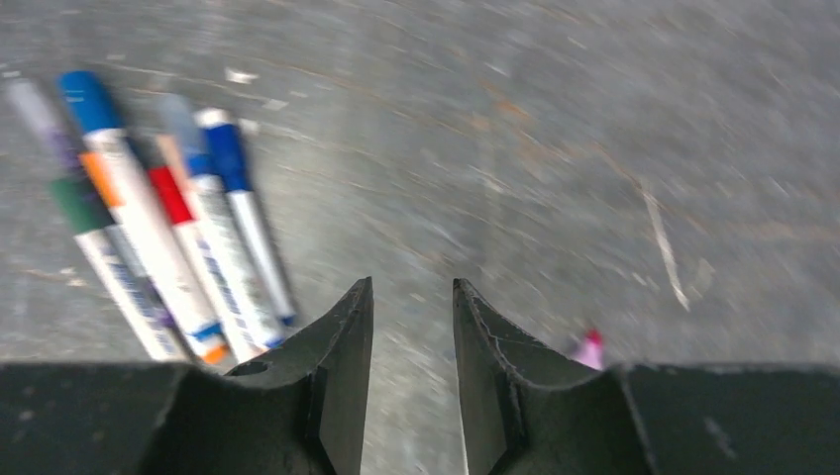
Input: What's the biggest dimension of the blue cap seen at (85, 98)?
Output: 0.030 m.
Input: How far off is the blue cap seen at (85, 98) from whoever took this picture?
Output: 0.204 m.
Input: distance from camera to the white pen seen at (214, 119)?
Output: 0.207 m.
